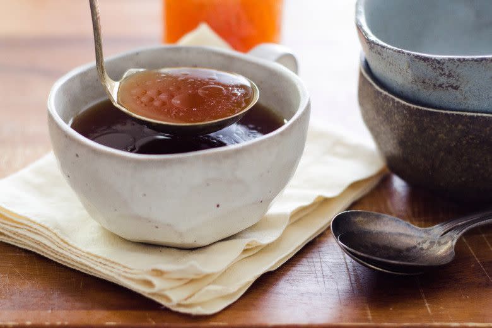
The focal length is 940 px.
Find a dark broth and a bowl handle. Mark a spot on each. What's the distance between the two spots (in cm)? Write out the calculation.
Dark broth: pixel (162, 143), depth: about 42.1 cm
Bowl handle: pixel (276, 55), depth: about 46.7 cm
Offset across the image: about 6.9 cm
Depth offset = 46.7 - 42.1 = 4.6 cm
Straight-line distance = sqrt(offset across the image^2 + depth offset^2) = sqrt(6.9^2 + 4.6^2) = 8.3 cm
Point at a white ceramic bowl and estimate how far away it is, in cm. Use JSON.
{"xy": [188, 176], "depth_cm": 37.9}
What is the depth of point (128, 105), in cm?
42.1
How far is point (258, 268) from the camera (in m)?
0.410
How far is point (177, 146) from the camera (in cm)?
41.9
